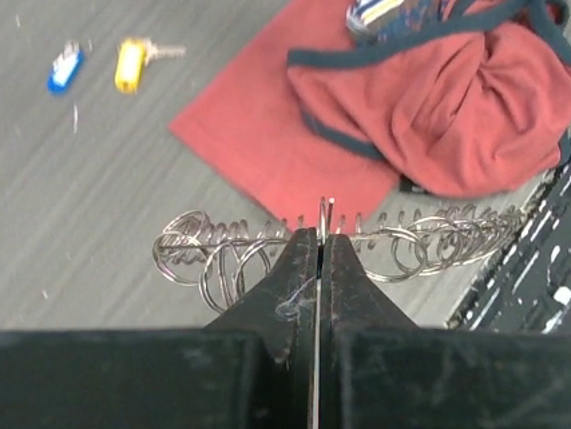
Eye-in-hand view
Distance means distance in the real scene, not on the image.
The segment joining the spot at [502, 38] and the spot at [221, 194] has a length of 27 cm.
The image puts the spot at [118, 418] at a depth of 3 cm.
Between the spot at [207, 421] and the spot at [502, 38], the greater distance from the camera belongs to the spot at [502, 38].
Subtracting the depth of the spot at [453, 312] from that of the spot at [218, 24] gives 7 cm.
From the lens, the spot at [507, 134] is about 39 cm away.
The direct distance between the spot at [507, 134] and the spot at [207, 421] works out to 41 cm.
A string stretched from the spot at [118, 418] to the spot at [453, 312] would measure 42 cm.
Looking through the camera, the spot at [221, 194] is about 46 cm away.
